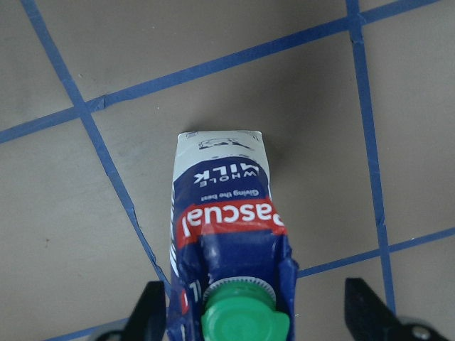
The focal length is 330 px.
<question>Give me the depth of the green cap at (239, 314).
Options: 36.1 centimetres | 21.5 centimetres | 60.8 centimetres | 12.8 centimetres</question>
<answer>12.8 centimetres</answer>
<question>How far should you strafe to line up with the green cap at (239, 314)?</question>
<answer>0.8 centimetres to the left</answer>
